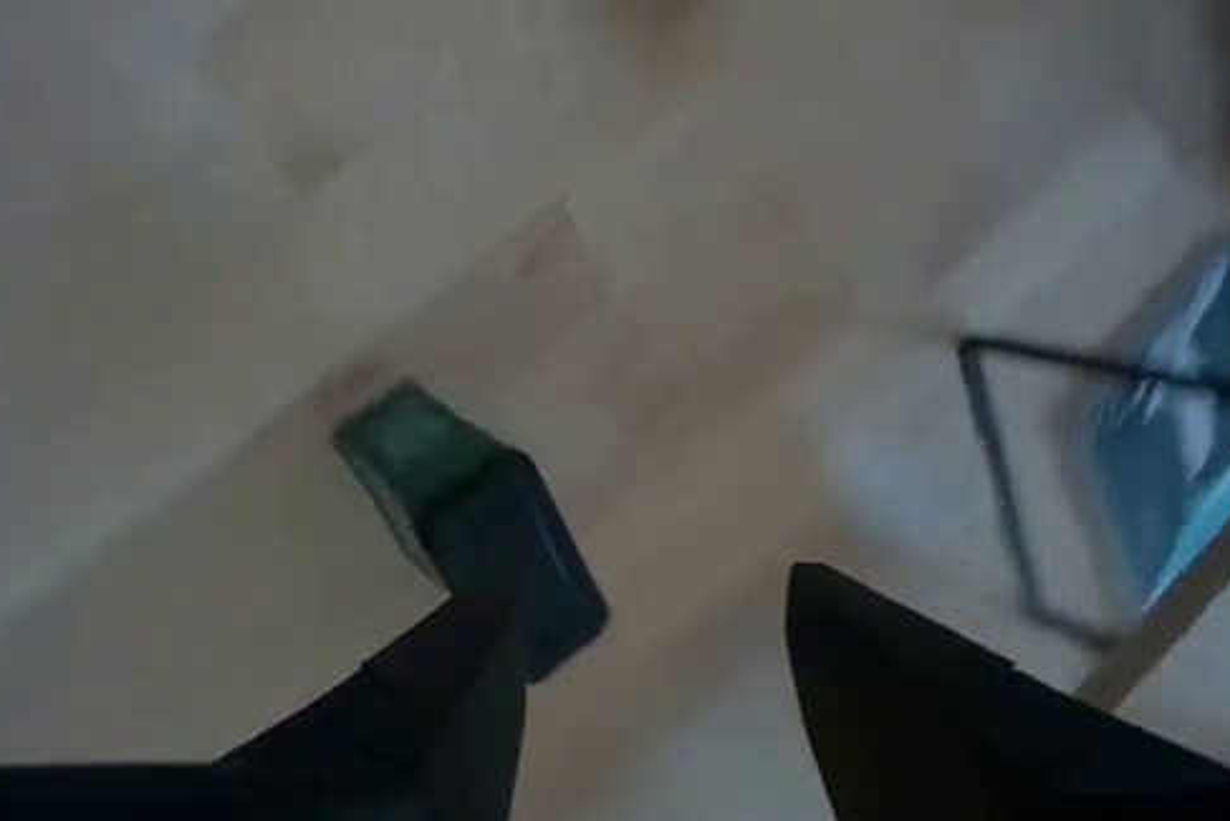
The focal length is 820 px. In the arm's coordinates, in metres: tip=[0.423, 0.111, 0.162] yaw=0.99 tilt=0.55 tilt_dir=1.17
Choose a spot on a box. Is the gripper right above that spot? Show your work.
Box: pixel (463, 516)
Going straight down, the gripper lands at: (339, 399)
Gap right in the image ~ 0.005 m
Gap up in the image ~ -0.013 m
Image right, in the arm's axes = (cos(yaw), sin(yaw)) = (cos(0.99), sin(0.99)) = (0.549, 0.836)
Image up, in the arm's axes = (-sin(yaw), cos(yaw)) = (-0.836, 0.549)
Move = gap right * image right + gap up * image up = 0.005 * (0.549, 0.836) + (-0.013) * (-0.836, 0.549) = (0.014, -0.003) m
Target = tip + move = (0.423, 0.111) + (0.014, -0.003) = (0.437, 0.108) m
Distance to move = sqrt(0.014**2 + (-0.003)**2) = 0.014 m
Lined up (within 0.02 m)? 0.014 < 0.02, so yes
